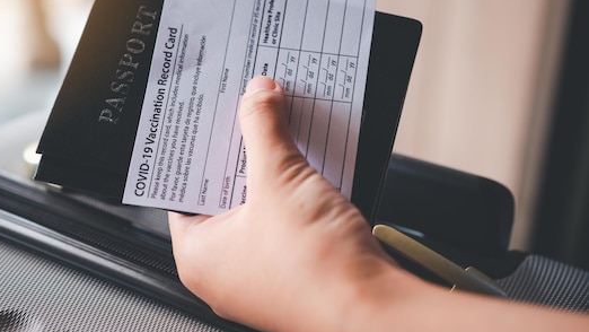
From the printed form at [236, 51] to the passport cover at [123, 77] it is 45 millimetres.
